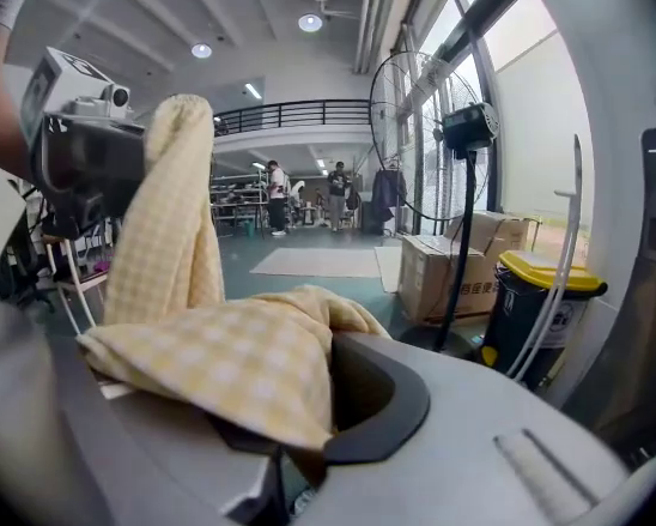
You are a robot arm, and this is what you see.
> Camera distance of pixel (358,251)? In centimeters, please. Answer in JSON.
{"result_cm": 257.7}
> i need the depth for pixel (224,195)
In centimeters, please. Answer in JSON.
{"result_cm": 429.3}
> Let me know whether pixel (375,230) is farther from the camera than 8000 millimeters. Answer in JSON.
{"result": false}
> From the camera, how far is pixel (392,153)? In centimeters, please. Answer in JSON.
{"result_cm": 324.6}
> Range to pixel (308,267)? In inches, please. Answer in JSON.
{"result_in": 76.8}
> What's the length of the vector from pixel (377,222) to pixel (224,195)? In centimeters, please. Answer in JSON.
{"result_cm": 405.6}
